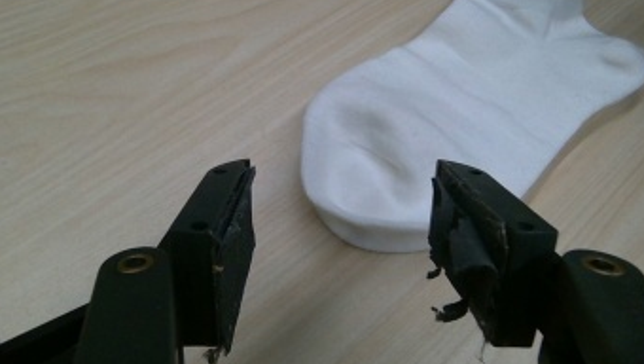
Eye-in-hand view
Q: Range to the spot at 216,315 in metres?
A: 0.075 m
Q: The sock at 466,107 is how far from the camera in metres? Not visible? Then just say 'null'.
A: 0.179 m
